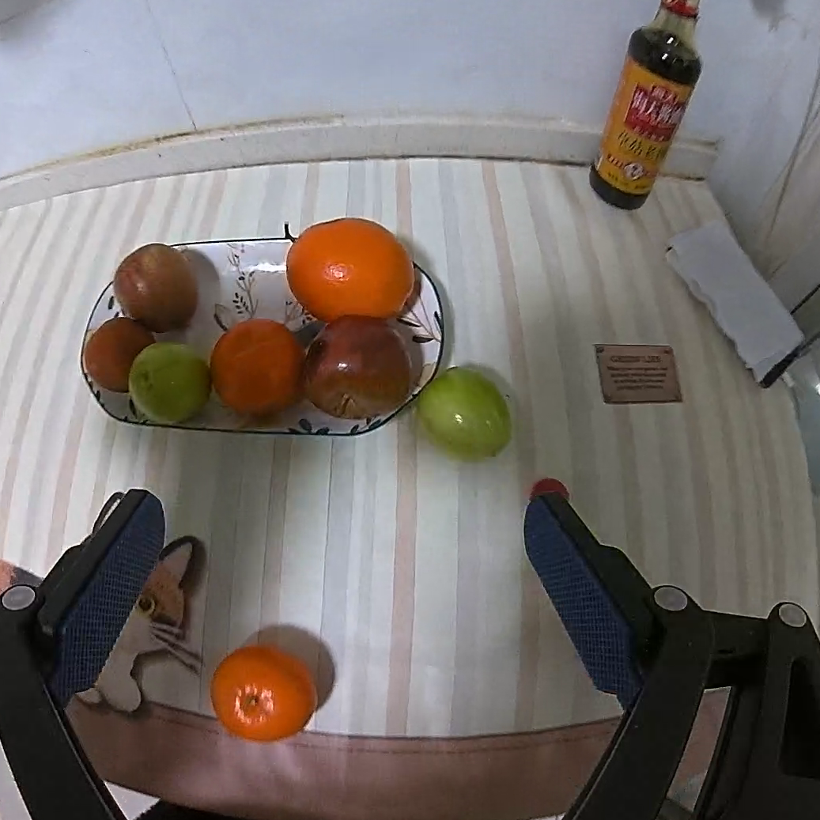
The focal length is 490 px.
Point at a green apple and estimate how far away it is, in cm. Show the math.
Pixel: (170, 382)
Endpoints: (169, 341), (169, 424)
Apparent size = 424 - 341 = 83 px
Physical size ≈ 5.3 cm
Depth = focal length · physical size / apparent size = 490 · 5.3 / 83 = 31.3 cm
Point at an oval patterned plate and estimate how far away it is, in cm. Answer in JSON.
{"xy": [234, 266], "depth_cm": 38.4}
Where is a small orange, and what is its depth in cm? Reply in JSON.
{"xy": [264, 693], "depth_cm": 22.1}
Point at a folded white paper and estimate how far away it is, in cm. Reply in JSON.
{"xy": [733, 298], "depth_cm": 32.7}
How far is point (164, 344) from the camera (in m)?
0.300
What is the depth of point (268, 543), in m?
0.303
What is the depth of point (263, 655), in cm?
23.9
